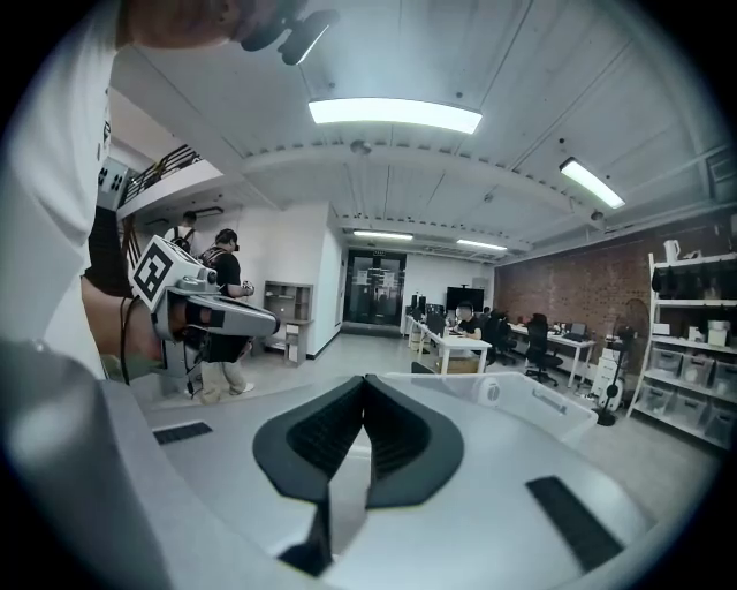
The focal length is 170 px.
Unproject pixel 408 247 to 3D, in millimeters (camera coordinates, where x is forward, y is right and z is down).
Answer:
(4773, 1064, -1290)

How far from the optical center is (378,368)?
287.3 centimetres

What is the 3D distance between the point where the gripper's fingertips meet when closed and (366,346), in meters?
4.099

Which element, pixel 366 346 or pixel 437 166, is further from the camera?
pixel 366 346

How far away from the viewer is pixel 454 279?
491.7 centimetres

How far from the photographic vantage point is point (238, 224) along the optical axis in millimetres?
2941

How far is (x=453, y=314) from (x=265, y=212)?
542.1 cm

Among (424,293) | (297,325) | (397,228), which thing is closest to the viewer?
(297,325)

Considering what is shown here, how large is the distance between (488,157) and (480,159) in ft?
0.326

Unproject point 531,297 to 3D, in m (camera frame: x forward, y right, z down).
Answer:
(3.390, 3.986, 0.132)

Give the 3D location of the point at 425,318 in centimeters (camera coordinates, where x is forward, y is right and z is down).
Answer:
(310.7, 101.4, 48.3)

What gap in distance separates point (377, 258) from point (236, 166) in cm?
395.5

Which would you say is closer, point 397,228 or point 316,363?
point 316,363

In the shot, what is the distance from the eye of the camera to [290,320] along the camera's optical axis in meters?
2.554

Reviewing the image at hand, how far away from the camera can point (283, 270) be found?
287.7cm

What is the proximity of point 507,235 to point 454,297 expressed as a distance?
2264mm

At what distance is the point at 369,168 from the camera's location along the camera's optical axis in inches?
79.65

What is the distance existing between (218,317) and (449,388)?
0.756 meters

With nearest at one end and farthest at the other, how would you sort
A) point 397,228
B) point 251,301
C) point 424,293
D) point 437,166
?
point 437,166, point 251,301, point 397,228, point 424,293

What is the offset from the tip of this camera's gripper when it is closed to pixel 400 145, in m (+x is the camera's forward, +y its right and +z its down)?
(1.460, 0.332, -1.677)

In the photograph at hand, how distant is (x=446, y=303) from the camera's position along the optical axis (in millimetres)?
4902

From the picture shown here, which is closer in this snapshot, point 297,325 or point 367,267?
point 297,325

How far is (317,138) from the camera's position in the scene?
1.500 metres

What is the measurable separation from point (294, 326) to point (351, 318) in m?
2.619

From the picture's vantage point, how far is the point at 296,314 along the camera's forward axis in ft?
9.164

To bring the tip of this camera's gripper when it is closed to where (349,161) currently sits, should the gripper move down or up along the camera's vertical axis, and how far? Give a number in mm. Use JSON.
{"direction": "up", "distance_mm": 1525}

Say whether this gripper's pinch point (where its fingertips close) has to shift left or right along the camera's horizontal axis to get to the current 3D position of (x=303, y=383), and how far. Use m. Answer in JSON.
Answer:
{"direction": "left", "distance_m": 0.903}
